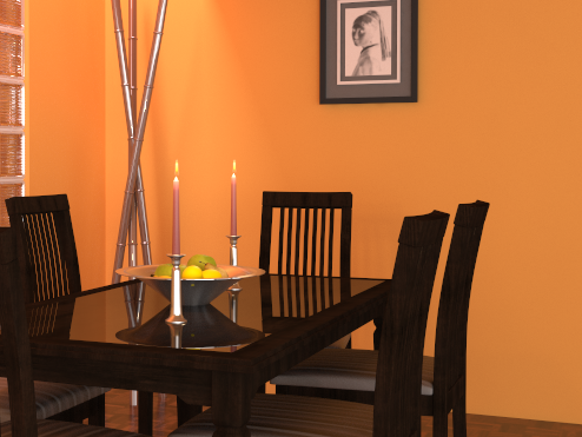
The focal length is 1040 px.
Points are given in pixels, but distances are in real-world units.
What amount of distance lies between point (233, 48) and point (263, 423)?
2346 millimetres

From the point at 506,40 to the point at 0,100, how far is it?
69.6 inches

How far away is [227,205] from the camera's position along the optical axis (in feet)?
13.3

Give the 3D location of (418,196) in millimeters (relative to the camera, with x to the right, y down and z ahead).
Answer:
(456, -82, 3841)

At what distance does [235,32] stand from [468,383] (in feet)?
5.13

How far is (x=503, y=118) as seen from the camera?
3738 mm

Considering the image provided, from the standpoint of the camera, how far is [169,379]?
1.78 m

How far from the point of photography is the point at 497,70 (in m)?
3.73

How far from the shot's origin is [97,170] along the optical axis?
4153mm

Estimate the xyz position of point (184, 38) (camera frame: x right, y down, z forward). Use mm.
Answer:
(-420, -712, 4089)

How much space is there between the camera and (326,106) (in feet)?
12.9

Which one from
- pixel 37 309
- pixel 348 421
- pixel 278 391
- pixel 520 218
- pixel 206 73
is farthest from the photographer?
pixel 206 73

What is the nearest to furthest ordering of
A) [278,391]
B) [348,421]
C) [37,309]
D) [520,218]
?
[348,421] < [37,309] < [278,391] < [520,218]

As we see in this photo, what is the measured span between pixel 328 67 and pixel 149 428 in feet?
5.82

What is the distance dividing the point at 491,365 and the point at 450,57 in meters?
1.10

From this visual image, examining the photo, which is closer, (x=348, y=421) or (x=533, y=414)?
(x=348, y=421)

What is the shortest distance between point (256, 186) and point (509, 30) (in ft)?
3.55

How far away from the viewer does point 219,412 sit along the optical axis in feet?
5.69

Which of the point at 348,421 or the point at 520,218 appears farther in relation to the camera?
the point at 520,218

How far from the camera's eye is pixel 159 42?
3.78 metres

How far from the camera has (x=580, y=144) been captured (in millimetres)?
3668

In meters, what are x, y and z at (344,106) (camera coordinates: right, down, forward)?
(0.20, -0.42, 3.91)

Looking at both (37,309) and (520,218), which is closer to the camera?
(37,309)
